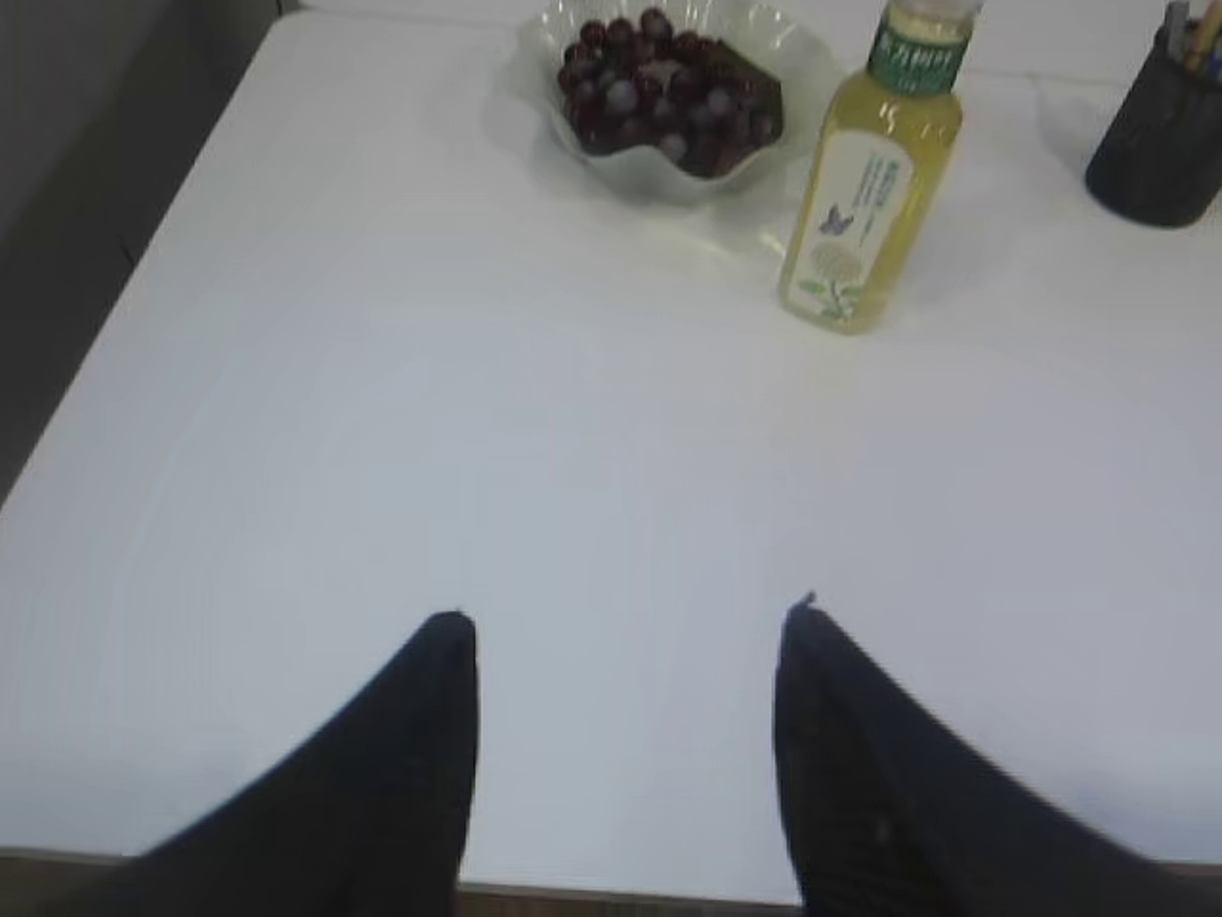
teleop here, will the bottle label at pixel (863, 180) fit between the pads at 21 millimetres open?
nope

